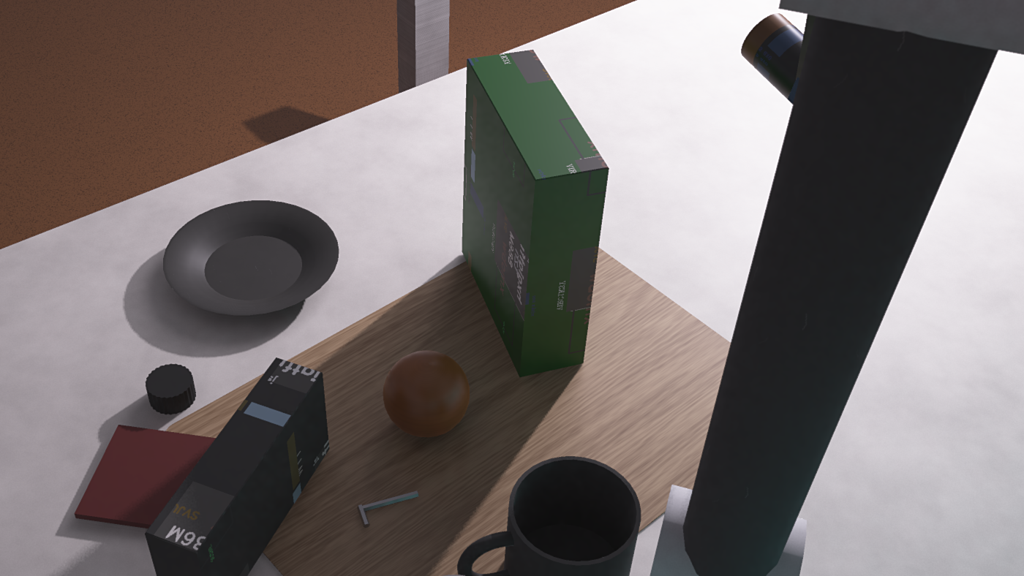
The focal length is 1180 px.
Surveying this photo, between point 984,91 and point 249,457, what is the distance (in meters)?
0.946

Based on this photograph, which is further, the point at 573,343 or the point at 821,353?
the point at 573,343

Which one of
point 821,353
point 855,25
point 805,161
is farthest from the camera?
point 821,353

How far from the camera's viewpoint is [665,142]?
1.219m

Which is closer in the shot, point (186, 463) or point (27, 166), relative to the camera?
point (186, 463)

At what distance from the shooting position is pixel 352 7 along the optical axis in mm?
2928

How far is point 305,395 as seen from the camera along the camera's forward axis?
0.826m

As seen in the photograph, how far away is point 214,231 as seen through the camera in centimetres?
106.7

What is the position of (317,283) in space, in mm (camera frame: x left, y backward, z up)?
(167, -1014, 3)

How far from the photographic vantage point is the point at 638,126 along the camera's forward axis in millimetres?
1238

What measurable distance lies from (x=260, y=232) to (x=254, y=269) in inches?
1.89

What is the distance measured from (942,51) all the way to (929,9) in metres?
0.024

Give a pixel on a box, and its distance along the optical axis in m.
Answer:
[245, 479], 0.771 m

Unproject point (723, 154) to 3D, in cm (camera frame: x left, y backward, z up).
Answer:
(-21.7, -120.8, 13.7)

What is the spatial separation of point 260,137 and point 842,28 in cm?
227.2

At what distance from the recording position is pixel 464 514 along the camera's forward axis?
0.865m

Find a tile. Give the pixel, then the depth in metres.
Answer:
(140, 475), 0.870 metres

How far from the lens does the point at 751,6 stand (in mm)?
1431

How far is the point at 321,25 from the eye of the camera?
285.9 cm
